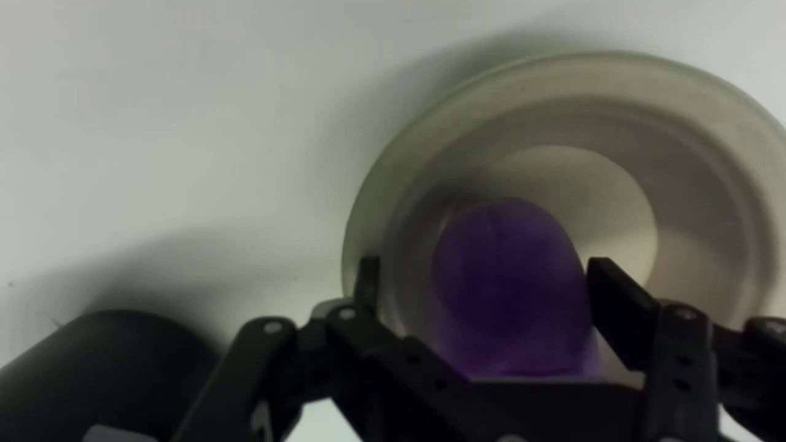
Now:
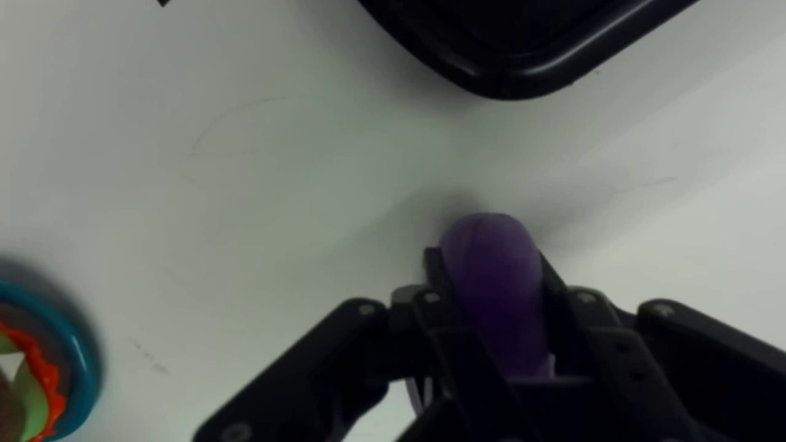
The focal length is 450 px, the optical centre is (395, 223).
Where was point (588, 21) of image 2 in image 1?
out of view
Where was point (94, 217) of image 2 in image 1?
out of view
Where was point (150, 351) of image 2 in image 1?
out of view
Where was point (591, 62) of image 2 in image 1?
out of view
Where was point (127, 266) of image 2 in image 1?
out of view
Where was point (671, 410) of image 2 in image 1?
on the gripper
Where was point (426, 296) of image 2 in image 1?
on the gripper
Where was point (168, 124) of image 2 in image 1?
out of view
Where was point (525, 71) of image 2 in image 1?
out of view
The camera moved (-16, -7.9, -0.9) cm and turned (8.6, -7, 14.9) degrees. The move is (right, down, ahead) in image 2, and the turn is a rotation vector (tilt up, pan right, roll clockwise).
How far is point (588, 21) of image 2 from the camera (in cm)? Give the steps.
Same point in image 1: out of view, so can't triangulate
Depth by eye ≈ 14.2 cm
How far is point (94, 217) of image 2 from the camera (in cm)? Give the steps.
Same point in image 1: out of view, so can't triangulate
Depth by eye ≈ 21.0 cm
